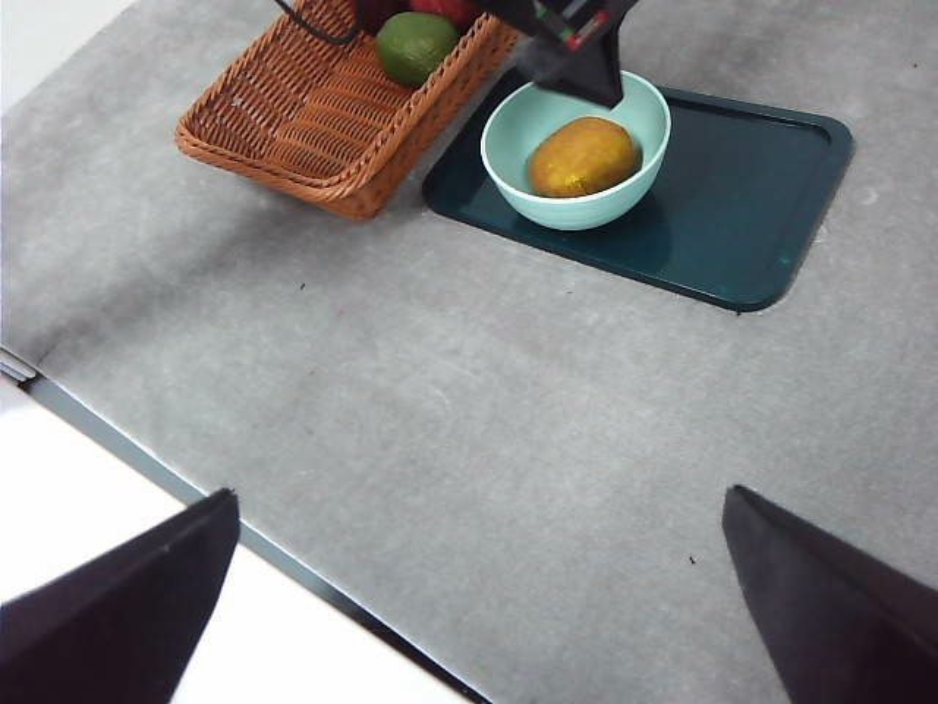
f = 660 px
(1) With the dark rectangular plate at pixel <721, 231> as the reference, is the mint-green bowl at pixel <532, 113> to its left or right in the image?
[A] left
[B] right
Solution: [A]
(2) If the gripper were moved 600 millimeters forward, would its fingertips pass beyond the dark rectangular plate at pixel <721, 231>?
[A] No
[B] Yes
Solution: [B]
(3) Which vertical image direction should the gripper follow to keep its distance from the mint-green bowl at pixel <532, 113>?
[A] down
[B] up
Solution: [A]
(4) Which direction in the image, down or up, should the dark rectangular plate at pixel <721, 231> be moved toward the mint-green bowl at pixel <532, 113>?
[A] down
[B] up
Solution: [B]
